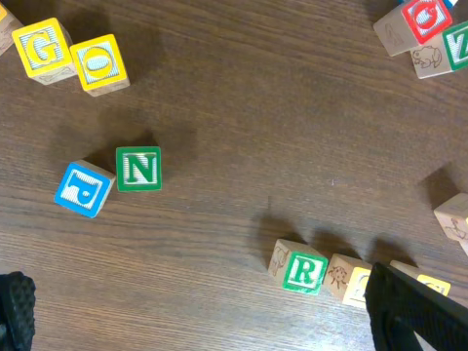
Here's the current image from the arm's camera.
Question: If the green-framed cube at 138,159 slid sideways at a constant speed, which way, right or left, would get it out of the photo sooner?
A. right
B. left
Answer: B.

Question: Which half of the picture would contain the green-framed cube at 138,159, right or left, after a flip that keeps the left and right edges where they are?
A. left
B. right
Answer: A.

